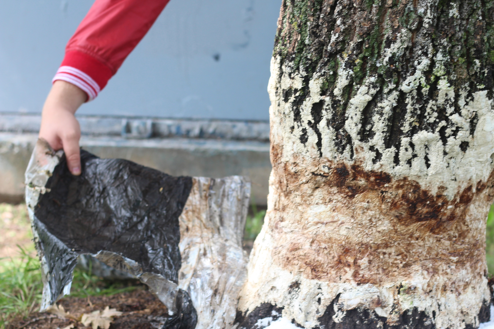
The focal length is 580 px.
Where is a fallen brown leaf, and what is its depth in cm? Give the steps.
Pixel: (100, 318)
Opposite edges: (81, 322), (121, 313)
Apparent span = √((121 − 81)² + (322 − 313)²) = 41 px
Real span ≈ 7.0 cm
Distance from the camera = focal length × real span ÷ apparent span = 580 × 7.0 ÷ 41 = 99.0 cm
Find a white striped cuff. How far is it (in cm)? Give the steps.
Pixel: (78, 80)
Opposite edges: (58, 69), (98, 92)
Apparent span = √((98 − 58)² + (92 − 69)²) = 46 px
Real span ≈ 8.0 cm
Distance from the camera = focal length × real span ÷ apparent span = 580 × 8.0 ÷ 46 = 100.9 cm
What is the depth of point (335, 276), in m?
0.867
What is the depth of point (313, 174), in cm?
85.2
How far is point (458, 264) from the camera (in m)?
0.875
